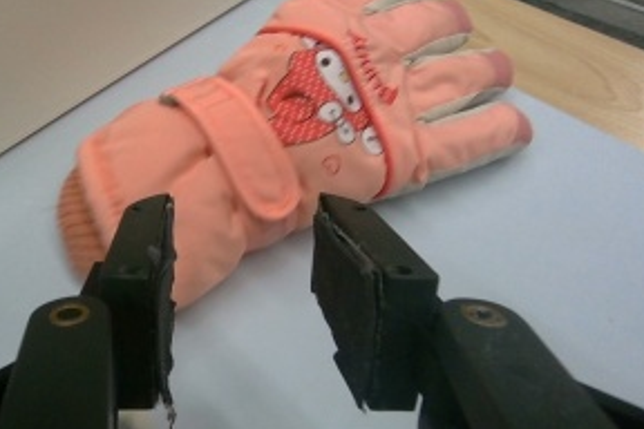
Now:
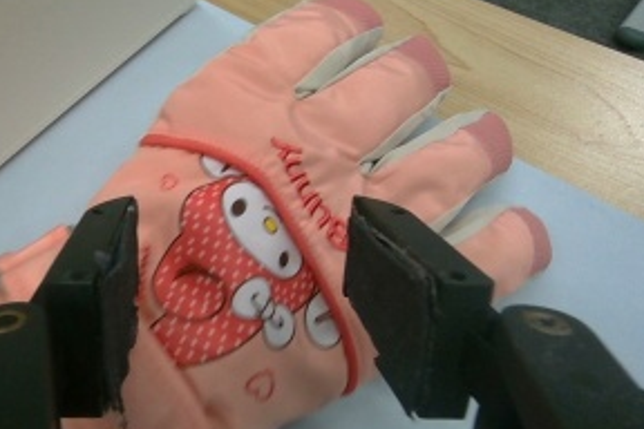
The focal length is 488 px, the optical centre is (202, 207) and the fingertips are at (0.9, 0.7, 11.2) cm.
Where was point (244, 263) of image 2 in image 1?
[327, 92]
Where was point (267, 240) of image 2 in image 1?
[341, 85]
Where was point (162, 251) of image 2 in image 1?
[275, 83]
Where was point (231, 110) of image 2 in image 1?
[321, 13]
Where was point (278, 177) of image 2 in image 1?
[350, 52]
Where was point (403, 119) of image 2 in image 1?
[435, 38]
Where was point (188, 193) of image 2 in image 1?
[294, 51]
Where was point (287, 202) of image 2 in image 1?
[354, 68]
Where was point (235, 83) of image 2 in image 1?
[324, 0]
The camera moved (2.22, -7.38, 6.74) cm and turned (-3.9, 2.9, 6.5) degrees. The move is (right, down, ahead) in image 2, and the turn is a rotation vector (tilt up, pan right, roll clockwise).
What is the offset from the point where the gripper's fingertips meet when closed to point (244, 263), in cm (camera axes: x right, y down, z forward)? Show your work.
Same point in image 1: (327, 92)
Lens distortion: small
With the camera's turn undone = (327, 92) rotated by (3.9, -2.9, -6.5) degrees = (287, 46)
Parallax in y = 46 - 263 = -217 px
Pixels from centre = 46 - 207 = -161 px
Depth = (focal length * move down - pixels from centre * move ahead) / parallax = (488 * (-7.38) - (-161) * 6.74) / (-217) = (-3601.44 - (-1085.14)) / (-217) = -2516.3 / (-217) = 11.6 cm
Right of the camera = (x - centre x) * depth / focal length = (244 - 202) * 11.6 / 488 = 1.0 cm
Down from the camera = (y - centre y) * depth / focal length = (263 - 207) * 11.6 / 488 = 1.3 cm
Offset = (right, down, depth) - fingertips = (1.0, 1.3, 11.6) - (0.9, 0.7, 11.2) = (0.1, 0.6, 0.4) cm
Between the fingers? yes
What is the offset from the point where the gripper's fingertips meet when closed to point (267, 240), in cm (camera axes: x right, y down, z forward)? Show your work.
Same point in image 1: (341, 85)
Lens distortion: small
With the camera's turn undone = (341, 85) rotated by (3.9, -2.9, -6.5) degrees = (301, 37)
Parallax in y = 37 - 240 = -203 px
Pixels from centre = 37 - 207 = -170 px
Depth = (focal length * move down - pixels from centre * move ahead) / parallax = (488 * (-7.38) - (-170) * 6.74) / (-203) = (-3601.44 - (-1145.8)) / (-203) = -2455.64 / (-203) = 12.1 cm
Right of the camera = (x - centre x) * depth / focal length = (267 - 202) * 12.1 / 488 = 1.6 cm
Down from the camera = (y - centre y) * depth / focal length = (240 - 207) * 12.1 / 488 = 0.8 cm
Offset = (right, down, depth) - fingertips = (1.6, 0.8, 12.1) - (0.9, 0.7, 11.2) = (0.7, 0.1, 0.9) cm
Between the fingers? maybe
